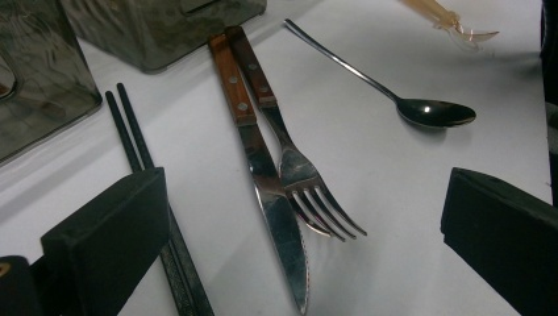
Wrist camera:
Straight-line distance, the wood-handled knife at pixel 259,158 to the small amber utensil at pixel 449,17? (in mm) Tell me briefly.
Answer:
Around 301 millimeters, point to point.
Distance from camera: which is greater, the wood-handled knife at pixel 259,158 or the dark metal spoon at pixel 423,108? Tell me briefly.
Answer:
The dark metal spoon, it's more distant.
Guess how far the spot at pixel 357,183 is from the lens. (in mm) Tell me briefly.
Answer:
164 millimeters, roughly.
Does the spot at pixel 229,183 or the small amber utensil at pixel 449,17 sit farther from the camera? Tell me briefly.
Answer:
The small amber utensil at pixel 449,17 sits farther back.
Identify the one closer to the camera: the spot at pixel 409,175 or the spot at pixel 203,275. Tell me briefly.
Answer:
I'd say the spot at pixel 203,275.
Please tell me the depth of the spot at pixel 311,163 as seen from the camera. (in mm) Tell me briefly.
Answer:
The depth is 165 millimeters.
